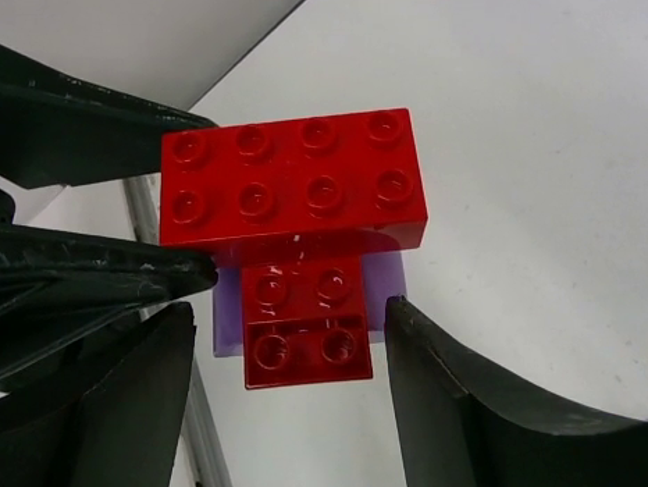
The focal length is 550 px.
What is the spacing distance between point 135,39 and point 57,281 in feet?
1.922

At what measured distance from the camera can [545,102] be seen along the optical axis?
0.381 m

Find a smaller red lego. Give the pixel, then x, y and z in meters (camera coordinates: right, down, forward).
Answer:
(306, 319), at (-0.004, 0.019, 0.137)

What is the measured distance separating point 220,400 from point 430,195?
0.230 metres

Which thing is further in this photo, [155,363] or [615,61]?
[615,61]

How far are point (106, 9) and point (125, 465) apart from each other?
618mm

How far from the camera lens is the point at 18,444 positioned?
0.060m

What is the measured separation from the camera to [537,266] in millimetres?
342

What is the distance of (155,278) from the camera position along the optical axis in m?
0.132

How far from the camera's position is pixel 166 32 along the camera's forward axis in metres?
0.643

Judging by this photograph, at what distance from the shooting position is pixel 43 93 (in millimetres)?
134

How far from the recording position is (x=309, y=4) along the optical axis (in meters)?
0.576

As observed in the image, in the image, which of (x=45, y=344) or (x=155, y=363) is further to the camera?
(x=45, y=344)

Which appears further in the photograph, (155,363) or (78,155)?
(78,155)

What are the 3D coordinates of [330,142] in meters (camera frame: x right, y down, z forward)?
(0.001, -0.025, 0.134)

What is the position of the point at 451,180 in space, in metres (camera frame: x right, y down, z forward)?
(0.091, -0.046, 0.399)

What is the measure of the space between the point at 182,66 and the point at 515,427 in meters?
0.696

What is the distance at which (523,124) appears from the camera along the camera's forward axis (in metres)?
0.384
